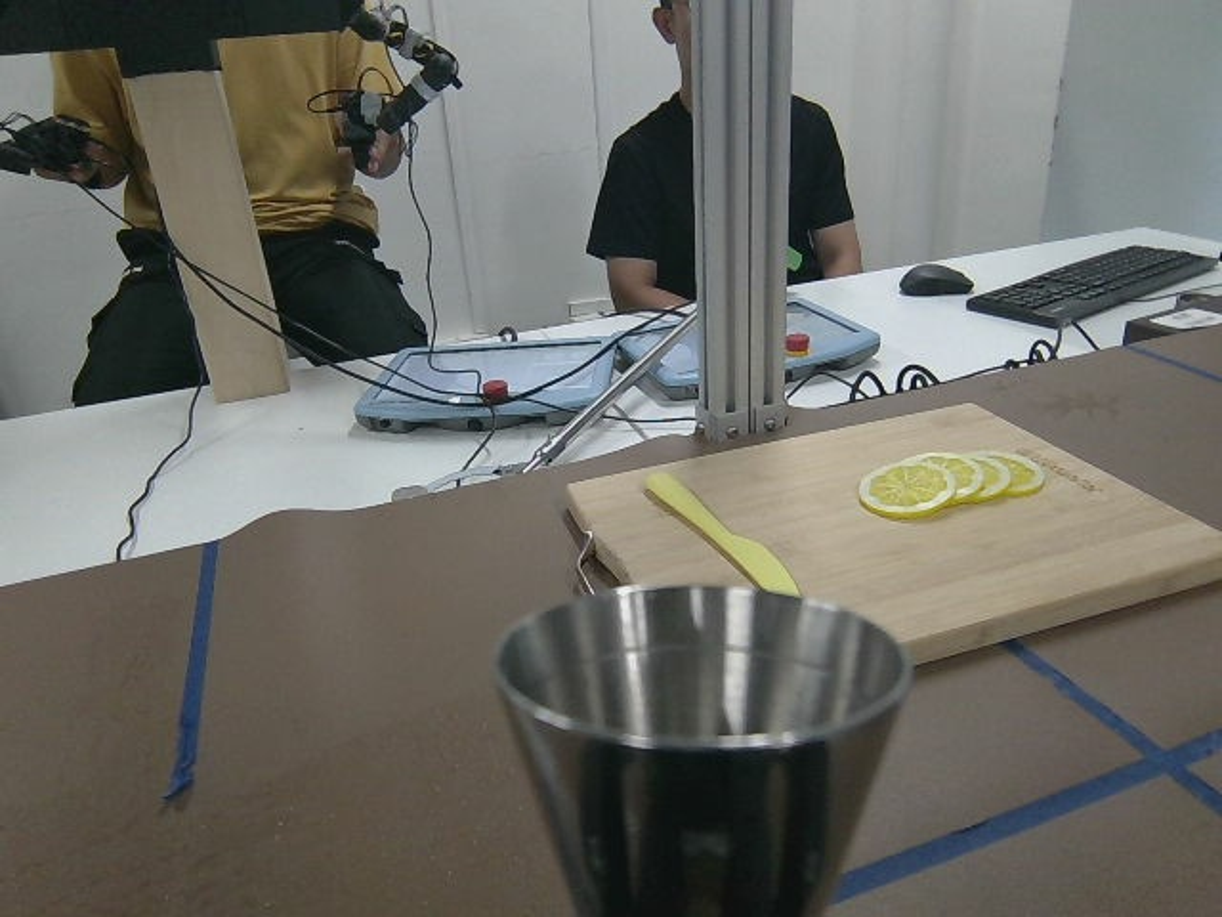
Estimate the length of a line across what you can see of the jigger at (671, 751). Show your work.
True span ≈ 7.2 cm
Endpoints: (522, 751), (881, 751)
Span in the image = 881 - 522 = 359 px
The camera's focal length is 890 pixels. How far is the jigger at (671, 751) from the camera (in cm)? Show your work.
Depth = focal length × true span / span in the image = 890 × 7.2 / 359 = 17.8 cm
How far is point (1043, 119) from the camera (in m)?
2.247
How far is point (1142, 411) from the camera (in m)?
0.691
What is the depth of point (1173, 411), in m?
0.687
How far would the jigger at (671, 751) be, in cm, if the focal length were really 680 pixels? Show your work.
Depth = focal length × true span / span in the image = 680 × 7.2 / 359 = 13.6 cm
